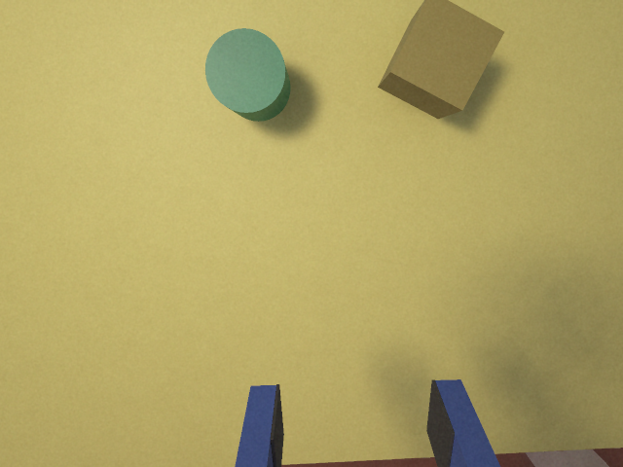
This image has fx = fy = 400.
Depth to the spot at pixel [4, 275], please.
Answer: 29.8cm
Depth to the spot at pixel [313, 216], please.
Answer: 28.8cm
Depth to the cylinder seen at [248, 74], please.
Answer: 22.5cm
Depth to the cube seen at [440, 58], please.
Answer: 22.4cm
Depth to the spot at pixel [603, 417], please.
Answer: 31.4cm
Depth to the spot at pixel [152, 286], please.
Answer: 29.8cm
